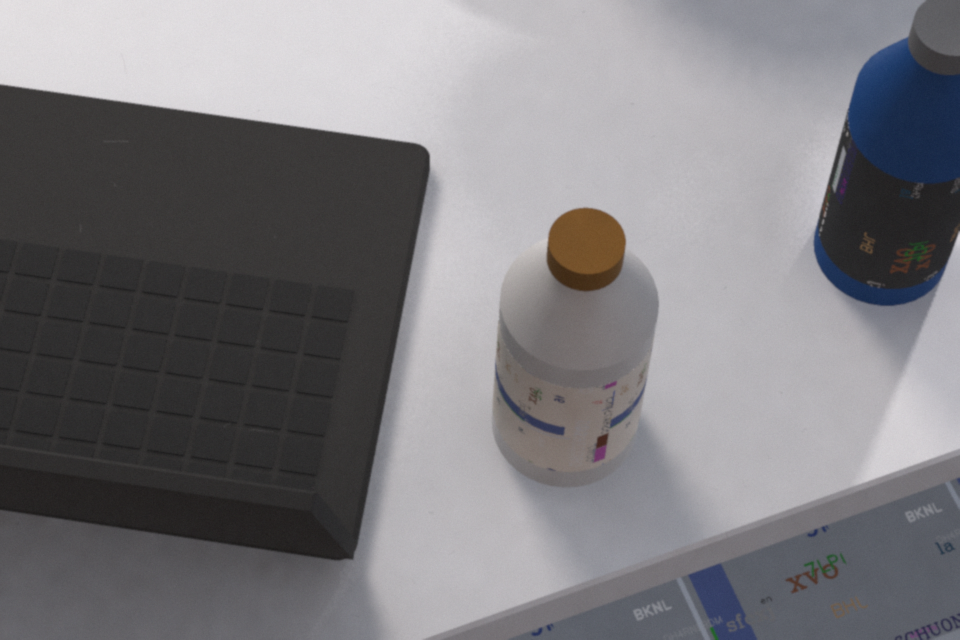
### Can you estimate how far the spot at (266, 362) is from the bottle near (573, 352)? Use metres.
0.167 m

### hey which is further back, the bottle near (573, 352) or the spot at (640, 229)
the spot at (640, 229)

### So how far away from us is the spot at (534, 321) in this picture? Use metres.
0.984 m

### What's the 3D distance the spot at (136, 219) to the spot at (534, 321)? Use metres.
0.229 m

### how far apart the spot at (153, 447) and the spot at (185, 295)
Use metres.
0.076 m

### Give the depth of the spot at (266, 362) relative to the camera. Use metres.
1.087 m

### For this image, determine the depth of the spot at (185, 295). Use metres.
1.103 m

